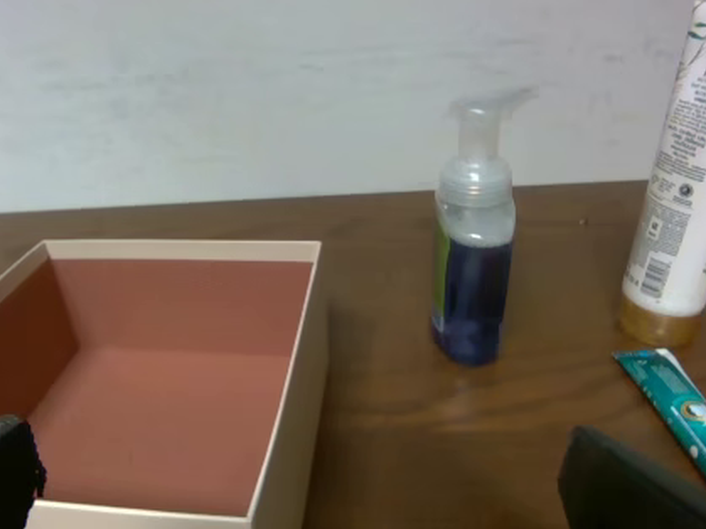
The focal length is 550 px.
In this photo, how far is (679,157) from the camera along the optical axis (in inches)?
13.27

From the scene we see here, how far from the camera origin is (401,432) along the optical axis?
0.319 meters

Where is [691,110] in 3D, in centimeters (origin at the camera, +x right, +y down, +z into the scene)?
(18.7, -8.6, 32.6)

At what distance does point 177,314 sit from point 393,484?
179 millimetres

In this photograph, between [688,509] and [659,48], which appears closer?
[688,509]

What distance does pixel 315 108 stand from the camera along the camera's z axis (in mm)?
565

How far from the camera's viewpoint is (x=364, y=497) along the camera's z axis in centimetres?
28.1

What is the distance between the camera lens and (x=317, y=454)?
0.305 metres

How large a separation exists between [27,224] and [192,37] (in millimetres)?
279

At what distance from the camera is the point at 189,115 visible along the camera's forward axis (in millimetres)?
563

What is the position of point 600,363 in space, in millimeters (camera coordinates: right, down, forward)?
(157, 63, 369)

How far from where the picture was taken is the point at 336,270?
0.477 m

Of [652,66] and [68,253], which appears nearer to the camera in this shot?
[68,253]

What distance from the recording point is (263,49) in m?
0.532

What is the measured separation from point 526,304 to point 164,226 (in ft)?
1.186

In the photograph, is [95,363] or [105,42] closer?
[95,363]

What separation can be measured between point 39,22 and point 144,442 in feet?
1.443

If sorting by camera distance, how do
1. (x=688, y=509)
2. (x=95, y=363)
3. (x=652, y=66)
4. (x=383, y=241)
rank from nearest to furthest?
(x=688, y=509) → (x=95, y=363) → (x=383, y=241) → (x=652, y=66)

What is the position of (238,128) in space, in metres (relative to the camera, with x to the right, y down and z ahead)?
(-0.123, -0.144, 0.573)

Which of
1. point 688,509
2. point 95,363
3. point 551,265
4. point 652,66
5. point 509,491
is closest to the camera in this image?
point 688,509

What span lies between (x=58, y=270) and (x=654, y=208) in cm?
38.6

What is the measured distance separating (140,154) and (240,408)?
36.8 centimetres

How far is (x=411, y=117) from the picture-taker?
574 mm
